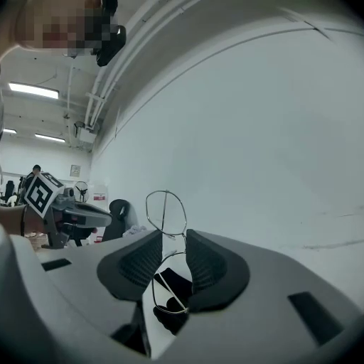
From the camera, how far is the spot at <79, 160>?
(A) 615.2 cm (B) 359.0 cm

B

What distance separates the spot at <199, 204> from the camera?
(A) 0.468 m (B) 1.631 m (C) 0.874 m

A

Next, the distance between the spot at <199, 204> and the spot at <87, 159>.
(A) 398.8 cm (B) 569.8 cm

B

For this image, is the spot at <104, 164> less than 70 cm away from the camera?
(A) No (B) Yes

A

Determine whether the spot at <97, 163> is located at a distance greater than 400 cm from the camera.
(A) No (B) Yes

A

